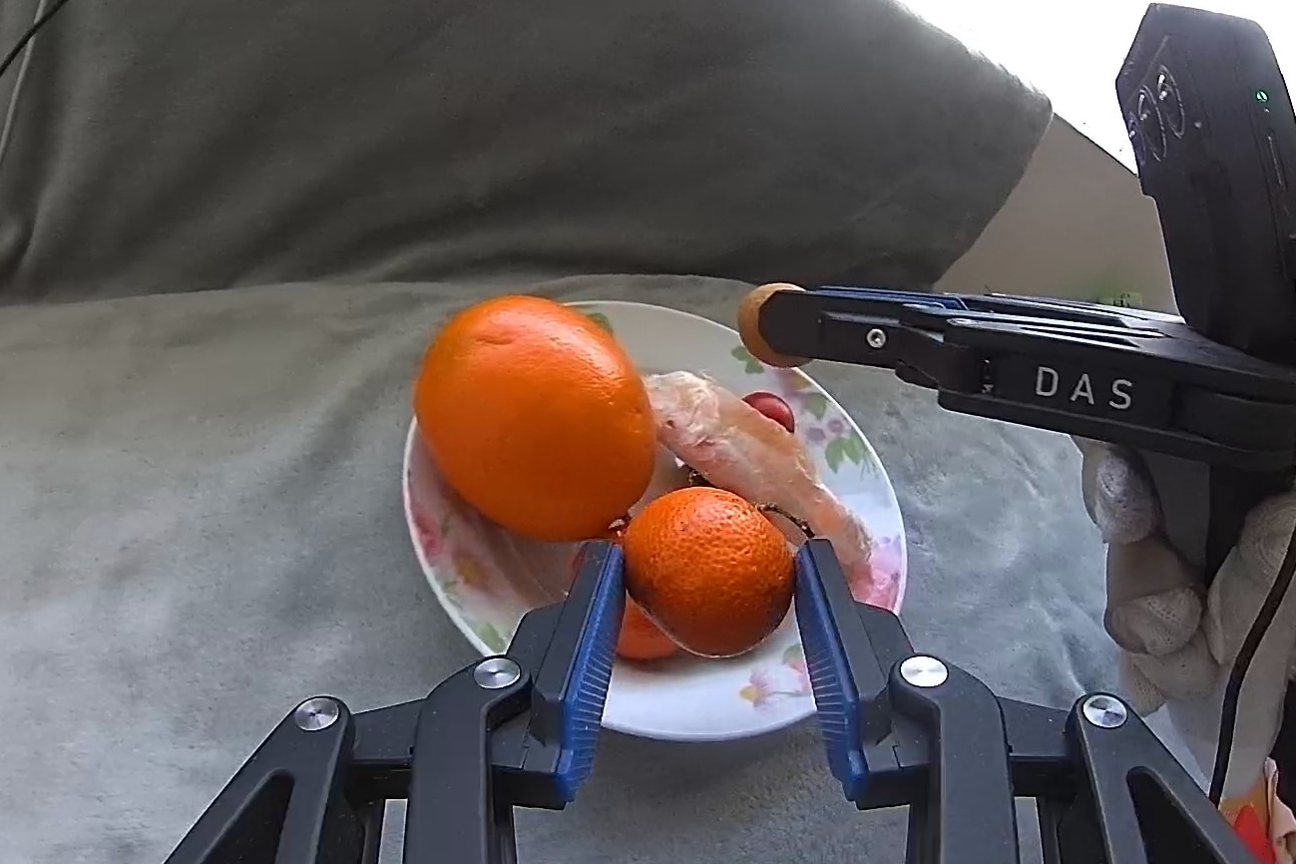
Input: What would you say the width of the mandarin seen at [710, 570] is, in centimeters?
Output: 3.5
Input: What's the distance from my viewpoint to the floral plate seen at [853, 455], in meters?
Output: 0.249
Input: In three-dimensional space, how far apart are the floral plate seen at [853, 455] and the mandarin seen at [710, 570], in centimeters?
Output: 15.0
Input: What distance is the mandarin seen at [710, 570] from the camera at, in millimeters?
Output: 112
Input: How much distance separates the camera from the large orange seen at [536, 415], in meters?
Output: 0.151
